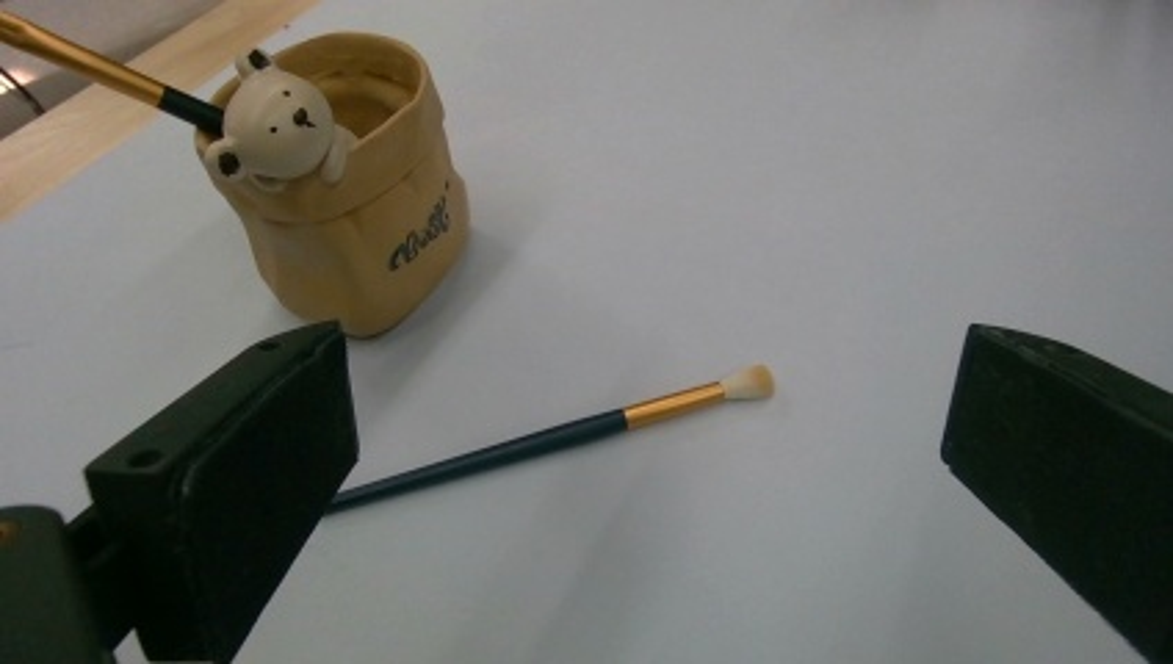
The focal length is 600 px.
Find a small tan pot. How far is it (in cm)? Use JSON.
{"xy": [355, 242], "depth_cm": 19.5}
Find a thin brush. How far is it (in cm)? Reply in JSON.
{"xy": [748, 385], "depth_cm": 21.0}
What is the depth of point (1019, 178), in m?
0.268
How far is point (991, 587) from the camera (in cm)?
17.6
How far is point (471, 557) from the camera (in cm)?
18.6
